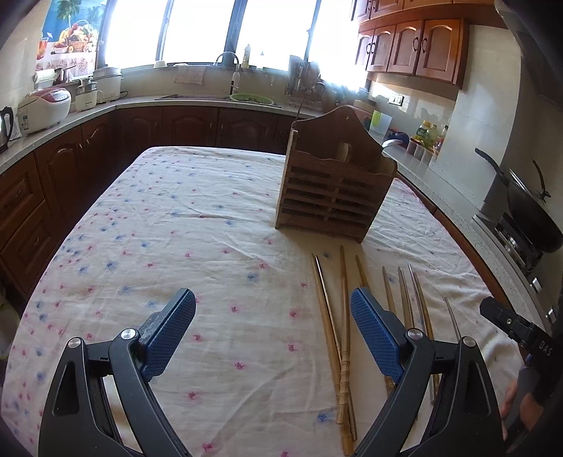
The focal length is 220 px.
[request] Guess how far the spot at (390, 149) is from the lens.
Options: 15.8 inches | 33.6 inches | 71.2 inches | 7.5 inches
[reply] 33.6 inches
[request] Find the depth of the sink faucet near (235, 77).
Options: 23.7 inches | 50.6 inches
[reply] 50.6 inches
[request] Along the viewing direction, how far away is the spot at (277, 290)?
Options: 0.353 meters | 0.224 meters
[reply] 0.224 meters
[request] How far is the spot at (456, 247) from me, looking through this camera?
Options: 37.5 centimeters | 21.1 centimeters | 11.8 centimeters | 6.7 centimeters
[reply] 37.5 centimeters
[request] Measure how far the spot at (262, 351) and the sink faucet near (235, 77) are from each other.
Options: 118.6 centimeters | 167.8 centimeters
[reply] 167.8 centimeters
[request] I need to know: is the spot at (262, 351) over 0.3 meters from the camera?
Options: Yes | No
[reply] No
